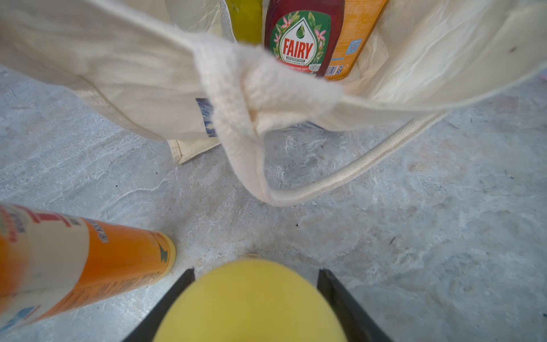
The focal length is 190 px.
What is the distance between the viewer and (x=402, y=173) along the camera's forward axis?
0.927ft

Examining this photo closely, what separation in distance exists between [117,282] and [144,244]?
3.4cm

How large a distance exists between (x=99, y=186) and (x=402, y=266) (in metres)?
0.41

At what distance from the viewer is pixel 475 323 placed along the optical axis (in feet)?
0.73

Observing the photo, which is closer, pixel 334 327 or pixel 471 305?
pixel 334 327

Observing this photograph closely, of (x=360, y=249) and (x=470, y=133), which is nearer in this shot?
(x=360, y=249)

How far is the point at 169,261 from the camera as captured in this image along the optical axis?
0.22m

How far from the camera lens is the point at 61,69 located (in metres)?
0.08

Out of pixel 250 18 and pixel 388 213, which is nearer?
pixel 250 18

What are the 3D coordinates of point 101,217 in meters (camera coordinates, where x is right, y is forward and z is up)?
(-0.210, 0.251, -0.057)

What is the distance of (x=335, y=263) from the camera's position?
9.38 inches

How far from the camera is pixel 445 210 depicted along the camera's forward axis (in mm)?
265

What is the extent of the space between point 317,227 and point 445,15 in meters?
0.21

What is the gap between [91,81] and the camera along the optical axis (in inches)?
3.78

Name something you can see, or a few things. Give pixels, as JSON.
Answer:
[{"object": "loose bag handle", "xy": [340, 177]}]

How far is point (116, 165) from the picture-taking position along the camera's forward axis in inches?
10.87

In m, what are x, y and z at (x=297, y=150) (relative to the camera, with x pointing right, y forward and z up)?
(0.055, 0.291, 0.030)

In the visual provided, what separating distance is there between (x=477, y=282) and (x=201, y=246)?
344 millimetres
